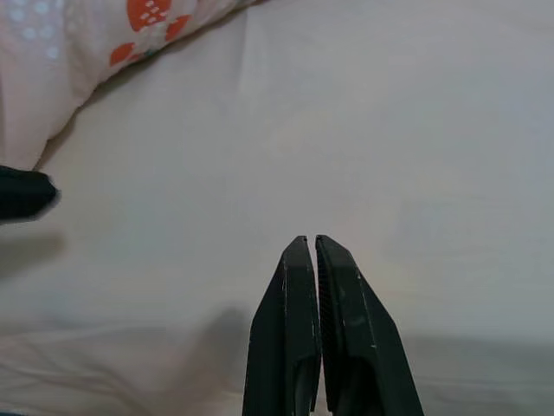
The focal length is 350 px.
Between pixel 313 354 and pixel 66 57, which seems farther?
pixel 66 57

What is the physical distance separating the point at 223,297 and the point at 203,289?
0.012 metres

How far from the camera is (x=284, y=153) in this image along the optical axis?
0.256 m

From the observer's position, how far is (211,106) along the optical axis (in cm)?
29.5

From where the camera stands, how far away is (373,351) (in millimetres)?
67

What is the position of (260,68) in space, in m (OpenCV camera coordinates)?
(-0.017, -0.129, 0.332)

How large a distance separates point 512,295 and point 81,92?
332 millimetres

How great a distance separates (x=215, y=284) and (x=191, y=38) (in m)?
0.291

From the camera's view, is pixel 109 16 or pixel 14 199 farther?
pixel 109 16

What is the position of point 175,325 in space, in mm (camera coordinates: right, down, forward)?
(-57, 66, 192)

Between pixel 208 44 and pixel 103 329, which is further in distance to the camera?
pixel 208 44

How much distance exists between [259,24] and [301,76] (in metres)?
0.119

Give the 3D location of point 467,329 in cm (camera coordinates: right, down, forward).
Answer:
(9.7, 6.4, 17.8)

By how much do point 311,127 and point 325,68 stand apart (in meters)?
0.091

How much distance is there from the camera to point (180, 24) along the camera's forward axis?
351 millimetres

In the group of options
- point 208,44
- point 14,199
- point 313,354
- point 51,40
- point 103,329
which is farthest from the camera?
point 208,44

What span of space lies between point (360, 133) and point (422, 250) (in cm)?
10.8

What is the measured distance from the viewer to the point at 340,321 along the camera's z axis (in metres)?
0.073

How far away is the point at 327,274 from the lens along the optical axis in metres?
0.085

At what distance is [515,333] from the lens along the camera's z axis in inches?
7.01

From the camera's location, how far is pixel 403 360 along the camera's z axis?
67mm

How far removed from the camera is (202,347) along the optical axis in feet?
0.630

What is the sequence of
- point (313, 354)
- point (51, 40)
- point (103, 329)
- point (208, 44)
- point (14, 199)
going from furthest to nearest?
1. point (208, 44)
2. point (51, 40)
3. point (103, 329)
4. point (14, 199)
5. point (313, 354)
